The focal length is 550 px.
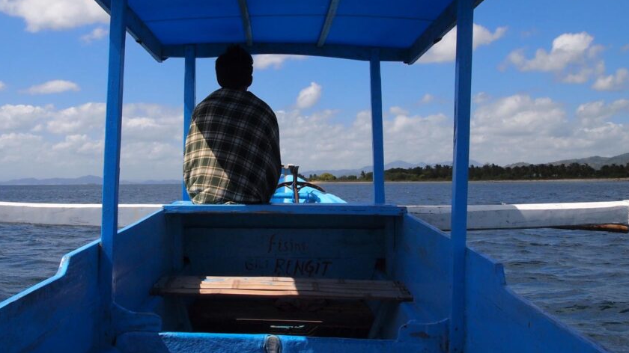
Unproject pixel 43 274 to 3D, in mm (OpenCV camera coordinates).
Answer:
(-5750, 2085, 11417)

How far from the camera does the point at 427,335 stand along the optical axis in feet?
9.02

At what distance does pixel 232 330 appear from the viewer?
4133mm

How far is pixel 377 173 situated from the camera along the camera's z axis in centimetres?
570

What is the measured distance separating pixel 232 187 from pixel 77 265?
1.43 meters

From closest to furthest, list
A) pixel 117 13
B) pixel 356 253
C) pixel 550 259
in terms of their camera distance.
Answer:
pixel 117 13 < pixel 356 253 < pixel 550 259

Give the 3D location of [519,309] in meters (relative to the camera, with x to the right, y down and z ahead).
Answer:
(0.73, 0.47, 2.11)

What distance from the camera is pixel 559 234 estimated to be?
22877 mm

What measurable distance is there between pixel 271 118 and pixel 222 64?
54 cm

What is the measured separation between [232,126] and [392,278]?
1585 millimetres

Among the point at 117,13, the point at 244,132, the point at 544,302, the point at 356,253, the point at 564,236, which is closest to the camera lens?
the point at 117,13

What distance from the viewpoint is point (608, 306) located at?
9.95 m

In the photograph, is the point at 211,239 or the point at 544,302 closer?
the point at 211,239

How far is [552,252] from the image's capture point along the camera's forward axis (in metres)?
16.9

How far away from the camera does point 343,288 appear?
3382 mm

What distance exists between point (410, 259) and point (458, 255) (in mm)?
919

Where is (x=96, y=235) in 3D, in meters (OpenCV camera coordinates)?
(-7.74, 2.12, 19.16)

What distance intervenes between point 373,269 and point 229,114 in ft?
5.50

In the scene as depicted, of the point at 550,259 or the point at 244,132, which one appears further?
the point at 550,259

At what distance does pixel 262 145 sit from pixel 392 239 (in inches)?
46.8

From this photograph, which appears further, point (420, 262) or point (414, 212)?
point (414, 212)

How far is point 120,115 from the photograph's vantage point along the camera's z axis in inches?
115

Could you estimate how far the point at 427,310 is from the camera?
320cm
